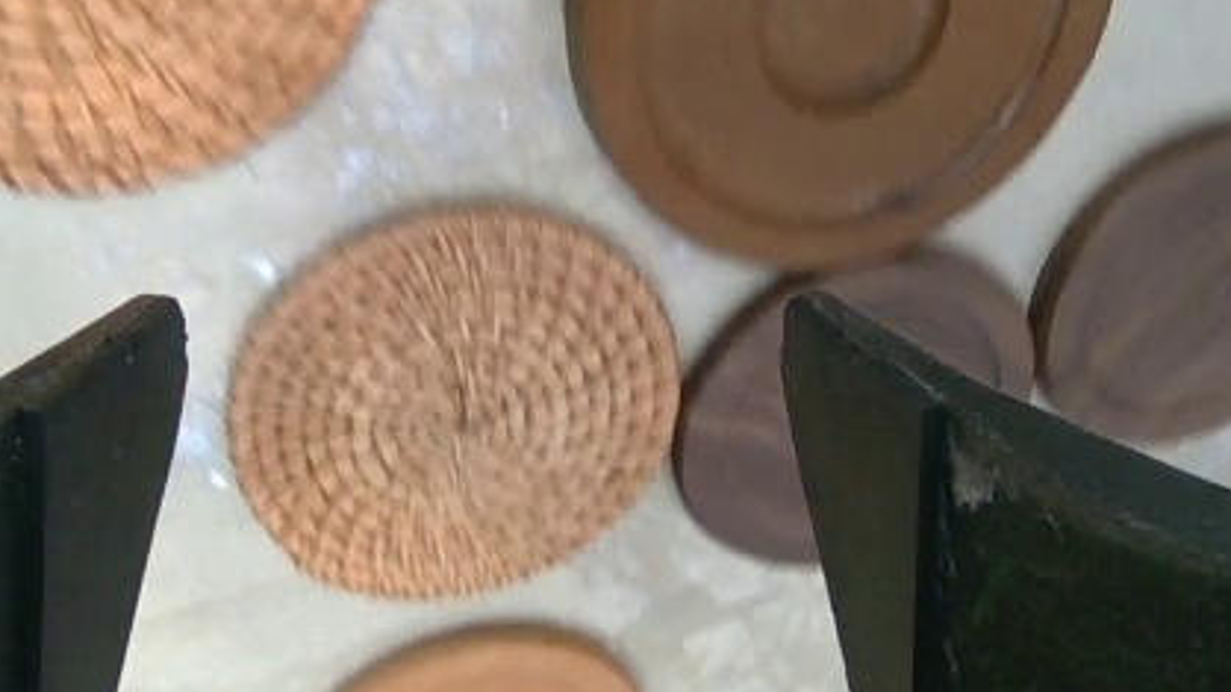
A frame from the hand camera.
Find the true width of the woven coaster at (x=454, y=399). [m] It's about 0.096 metres across.
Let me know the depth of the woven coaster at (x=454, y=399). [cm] Close to 24.2 centimetres.
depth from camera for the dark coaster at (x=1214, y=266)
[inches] 10.8 inches from the camera.
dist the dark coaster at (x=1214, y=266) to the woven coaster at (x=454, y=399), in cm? Just about 18.5 centimetres.
